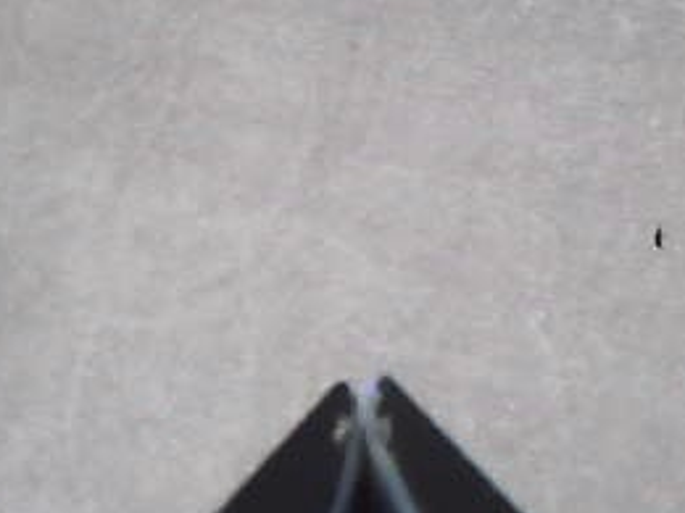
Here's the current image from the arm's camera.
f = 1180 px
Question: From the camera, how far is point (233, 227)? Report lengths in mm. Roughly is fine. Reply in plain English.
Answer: From the viewpoint of this photo, point (233, 227) is 372 millimetres away.

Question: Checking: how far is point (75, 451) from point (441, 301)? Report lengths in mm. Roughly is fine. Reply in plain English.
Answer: The distance separating point (75, 451) and point (441, 301) is roughly 125 millimetres.

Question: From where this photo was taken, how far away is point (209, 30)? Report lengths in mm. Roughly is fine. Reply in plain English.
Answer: From where the picture was taken, point (209, 30) is about 380 millimetres away.

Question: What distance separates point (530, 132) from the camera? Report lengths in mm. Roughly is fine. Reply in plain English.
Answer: In camera coordinates, point (530, 132) has a depth of 348 millimetres.

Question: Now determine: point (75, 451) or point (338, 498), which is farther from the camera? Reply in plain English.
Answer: Between point (75, 451) and point (338, 498), the more distant from the lens is point (75, 451).

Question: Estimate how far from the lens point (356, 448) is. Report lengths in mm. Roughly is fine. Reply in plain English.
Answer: Along the camera's viewing axis, point (356, 448) is 114 millimetres out.

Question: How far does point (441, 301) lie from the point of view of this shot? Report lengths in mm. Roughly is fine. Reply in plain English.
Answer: The depth of point (441, 301) is 351 millimetres.

